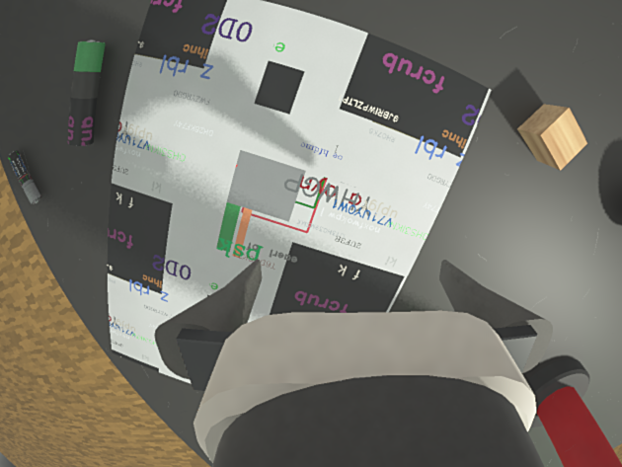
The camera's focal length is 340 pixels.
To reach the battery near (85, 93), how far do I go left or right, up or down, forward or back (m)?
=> 0.157 to the left, 0.094 up, 0.039 forward
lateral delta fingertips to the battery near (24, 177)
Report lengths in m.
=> 0.241 to the left
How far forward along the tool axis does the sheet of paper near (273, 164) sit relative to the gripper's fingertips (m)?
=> 0.058
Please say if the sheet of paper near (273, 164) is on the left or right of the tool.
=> left
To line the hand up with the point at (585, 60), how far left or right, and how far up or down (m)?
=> 0.161 to the right, 0.119 up
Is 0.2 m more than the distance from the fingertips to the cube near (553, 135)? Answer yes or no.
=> yes
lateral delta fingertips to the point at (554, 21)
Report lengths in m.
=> 0.132 to the right
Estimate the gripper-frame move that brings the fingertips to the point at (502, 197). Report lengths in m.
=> 0.101 to the right, 0.018 up, 0.061 forward
